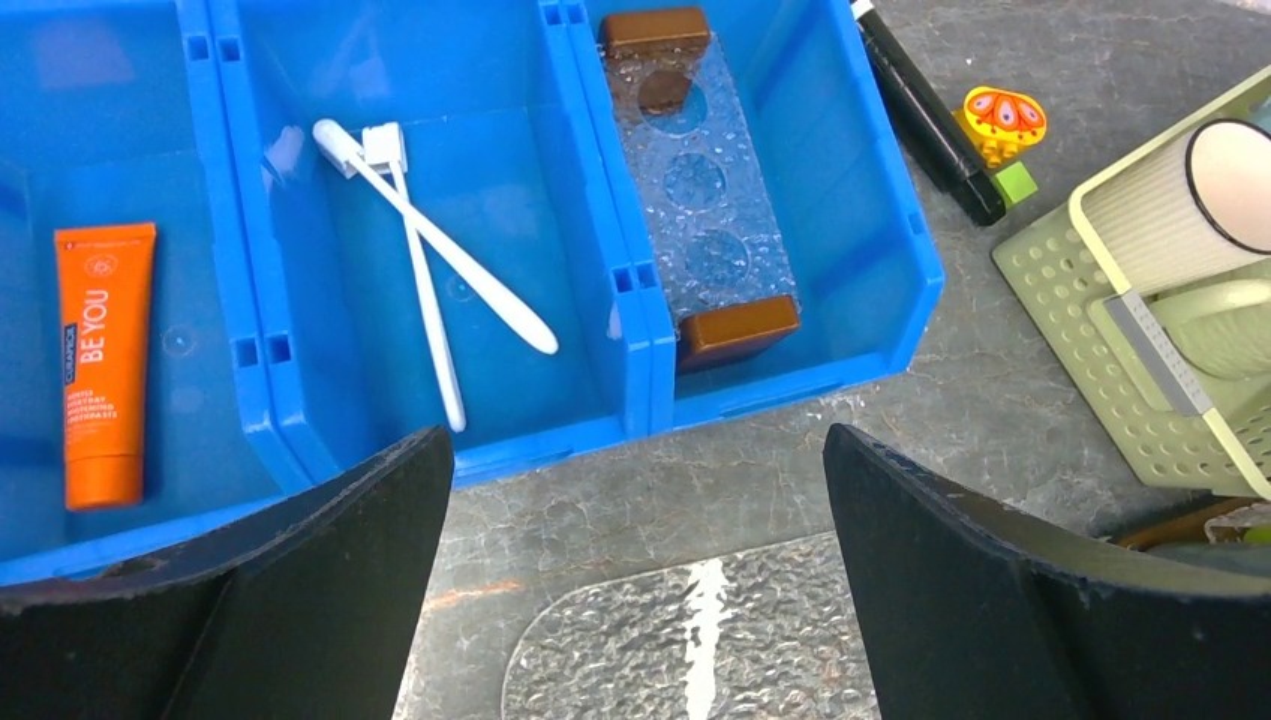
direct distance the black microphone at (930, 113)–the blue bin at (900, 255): 0.167 m
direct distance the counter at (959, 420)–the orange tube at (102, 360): 0.486 m
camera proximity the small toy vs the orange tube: The orange tube
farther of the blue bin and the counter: The counter
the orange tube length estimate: 0.147 m
